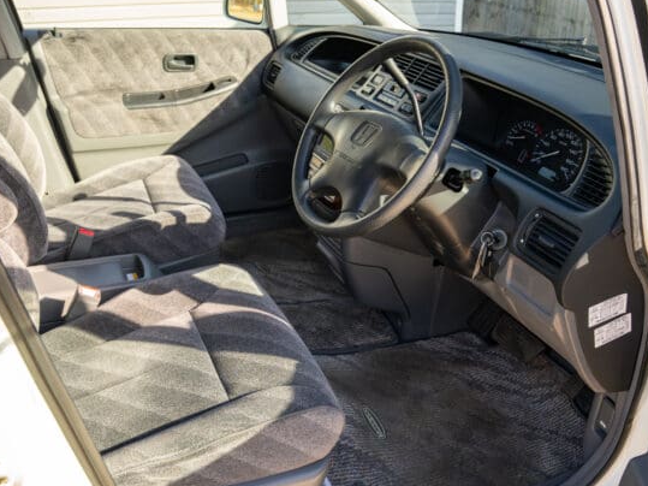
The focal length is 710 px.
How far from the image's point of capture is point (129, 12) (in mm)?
5606

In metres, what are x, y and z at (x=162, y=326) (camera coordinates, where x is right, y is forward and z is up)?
(-0.38, 1.66, -0.20)

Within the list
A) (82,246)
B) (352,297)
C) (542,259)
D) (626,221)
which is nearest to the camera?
(626,221)

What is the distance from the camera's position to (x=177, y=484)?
4.23 ft

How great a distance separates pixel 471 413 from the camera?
220 centimetres

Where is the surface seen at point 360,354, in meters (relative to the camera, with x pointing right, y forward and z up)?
(0.13, 2.46, -0.39)

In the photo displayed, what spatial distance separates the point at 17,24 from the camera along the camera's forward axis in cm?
275

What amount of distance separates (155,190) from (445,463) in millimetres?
1319

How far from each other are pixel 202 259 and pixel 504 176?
3.46ft

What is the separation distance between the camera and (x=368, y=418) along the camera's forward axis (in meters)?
2.18

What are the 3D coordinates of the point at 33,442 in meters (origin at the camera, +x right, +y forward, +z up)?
(-0.34, 0.82, -0.23)

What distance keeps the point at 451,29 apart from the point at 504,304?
1301 millimetres

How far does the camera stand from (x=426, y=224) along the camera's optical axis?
184cm

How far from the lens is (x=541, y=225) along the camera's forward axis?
62.4 inches

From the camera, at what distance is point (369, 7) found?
2.78 metres

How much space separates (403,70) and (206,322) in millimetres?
1076

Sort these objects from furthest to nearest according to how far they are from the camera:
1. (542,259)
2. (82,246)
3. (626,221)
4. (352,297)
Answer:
(352,297), (82,246), (542,259), (626,221)

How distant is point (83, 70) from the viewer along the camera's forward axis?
284 cm

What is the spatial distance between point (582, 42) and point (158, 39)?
1680 millimetres

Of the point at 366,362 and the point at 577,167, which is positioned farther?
the point at 366,362

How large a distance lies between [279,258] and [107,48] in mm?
1102

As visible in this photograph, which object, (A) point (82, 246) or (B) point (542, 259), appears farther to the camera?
(A) point (82, 246)

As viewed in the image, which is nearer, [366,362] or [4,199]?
[4,199]
